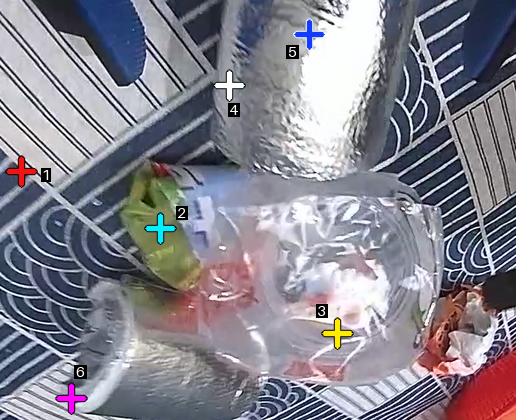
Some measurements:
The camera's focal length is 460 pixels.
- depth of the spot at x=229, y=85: 118 millimeters
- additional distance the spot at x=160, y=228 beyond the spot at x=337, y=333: 33 millimeters
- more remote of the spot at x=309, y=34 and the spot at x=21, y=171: the spot at x=21, y=171
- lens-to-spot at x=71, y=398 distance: 154 millimeters
